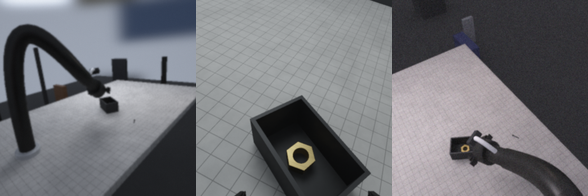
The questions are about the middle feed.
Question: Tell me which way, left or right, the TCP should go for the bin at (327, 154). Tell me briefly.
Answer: Going by the photo, right.

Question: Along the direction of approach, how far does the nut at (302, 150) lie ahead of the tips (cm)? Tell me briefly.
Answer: Close to 11.6 cm.

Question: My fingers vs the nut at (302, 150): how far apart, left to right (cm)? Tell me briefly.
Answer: For the nut at (302, 150): 0.5 cm left.

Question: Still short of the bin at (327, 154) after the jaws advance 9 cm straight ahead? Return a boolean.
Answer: True

